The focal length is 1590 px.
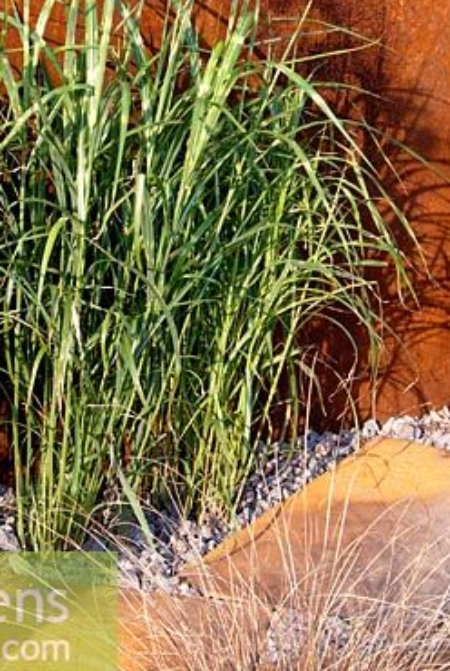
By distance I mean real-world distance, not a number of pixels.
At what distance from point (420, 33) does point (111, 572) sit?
1.60m

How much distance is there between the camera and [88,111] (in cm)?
301

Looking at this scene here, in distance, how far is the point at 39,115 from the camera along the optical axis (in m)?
2.92

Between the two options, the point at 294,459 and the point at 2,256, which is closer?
the point at 2,256

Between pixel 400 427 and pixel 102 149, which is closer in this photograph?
pixel 102 149

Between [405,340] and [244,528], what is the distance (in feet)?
2.87

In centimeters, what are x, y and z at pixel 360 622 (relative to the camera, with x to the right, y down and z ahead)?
(20, 42, 235)

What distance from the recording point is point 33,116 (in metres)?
3.14

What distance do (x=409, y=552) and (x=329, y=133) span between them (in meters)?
1.00

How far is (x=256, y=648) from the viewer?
2347mm

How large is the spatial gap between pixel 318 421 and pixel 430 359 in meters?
0.36

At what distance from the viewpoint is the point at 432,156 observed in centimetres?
396

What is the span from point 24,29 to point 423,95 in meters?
1.26

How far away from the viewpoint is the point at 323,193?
309 centimetres

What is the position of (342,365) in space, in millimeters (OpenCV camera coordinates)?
(290, 74, 3965)

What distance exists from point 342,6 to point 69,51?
2.98 feet

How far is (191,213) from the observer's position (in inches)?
123

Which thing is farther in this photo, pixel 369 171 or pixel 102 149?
pixel 369 171

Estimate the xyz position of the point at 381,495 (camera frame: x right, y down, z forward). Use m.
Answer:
(0.34, 0.35, 3.51)

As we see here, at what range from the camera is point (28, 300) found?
304cm

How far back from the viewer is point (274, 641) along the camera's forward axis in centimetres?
240
